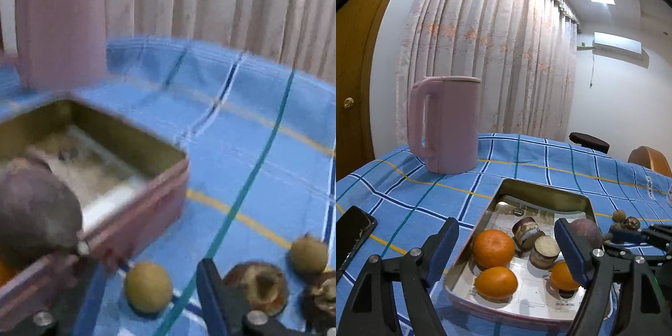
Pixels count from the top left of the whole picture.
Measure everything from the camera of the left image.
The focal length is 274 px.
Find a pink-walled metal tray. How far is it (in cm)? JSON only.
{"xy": [139, 218], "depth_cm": 14.6}
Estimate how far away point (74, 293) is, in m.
0.09
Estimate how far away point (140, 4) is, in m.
0.84
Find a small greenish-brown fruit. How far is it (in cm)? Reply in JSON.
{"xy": [148, 287], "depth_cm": 13.0}
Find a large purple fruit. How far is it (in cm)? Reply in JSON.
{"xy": [32, 209], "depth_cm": 10.4}
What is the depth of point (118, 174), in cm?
21.7
